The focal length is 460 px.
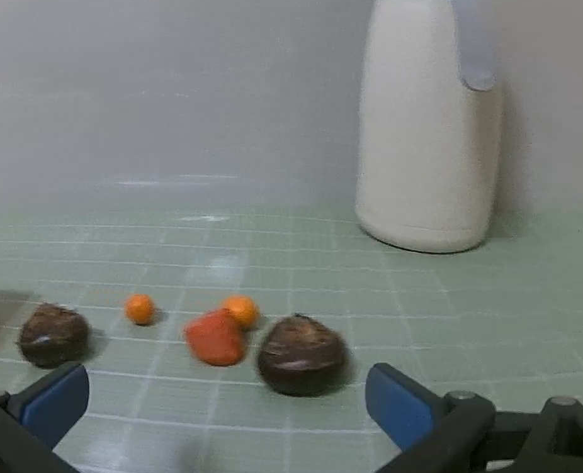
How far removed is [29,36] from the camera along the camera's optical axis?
0.44 m

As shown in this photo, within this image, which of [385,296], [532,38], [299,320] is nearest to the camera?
[299,320]

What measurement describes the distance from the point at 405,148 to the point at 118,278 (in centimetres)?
24.1

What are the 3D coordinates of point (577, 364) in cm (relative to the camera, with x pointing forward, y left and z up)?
(24.1, -17.8, -7.4)

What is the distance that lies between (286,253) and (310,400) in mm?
172

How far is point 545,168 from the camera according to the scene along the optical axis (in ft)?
1.58

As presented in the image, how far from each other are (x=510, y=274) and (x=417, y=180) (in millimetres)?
108

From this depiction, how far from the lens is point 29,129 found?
1.582ft

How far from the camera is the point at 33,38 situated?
44.4cm

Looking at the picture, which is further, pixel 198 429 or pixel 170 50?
pixel 170 50

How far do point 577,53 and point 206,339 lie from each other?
0.50 m

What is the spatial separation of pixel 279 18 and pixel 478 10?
227mm

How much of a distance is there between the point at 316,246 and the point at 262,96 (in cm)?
17.9

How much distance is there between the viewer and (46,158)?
49.5 centimetres

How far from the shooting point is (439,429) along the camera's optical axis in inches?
3.04

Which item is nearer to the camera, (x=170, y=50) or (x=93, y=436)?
(x=93, y=436)

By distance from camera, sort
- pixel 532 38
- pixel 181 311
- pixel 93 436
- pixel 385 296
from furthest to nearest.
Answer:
pixel 532 38, pixel 385 296, pixel 181 311, pixel 93 436

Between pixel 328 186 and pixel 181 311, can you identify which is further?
pixel 328 186

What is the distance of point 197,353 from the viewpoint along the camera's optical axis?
24.2cm

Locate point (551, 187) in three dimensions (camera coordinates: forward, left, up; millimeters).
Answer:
(489, -308, 60)

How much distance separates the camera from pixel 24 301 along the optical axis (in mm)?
287

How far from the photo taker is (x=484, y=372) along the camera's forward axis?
23.9 centimetres

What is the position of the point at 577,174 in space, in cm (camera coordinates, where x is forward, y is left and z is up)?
(48.2, -34.3, 7.6)
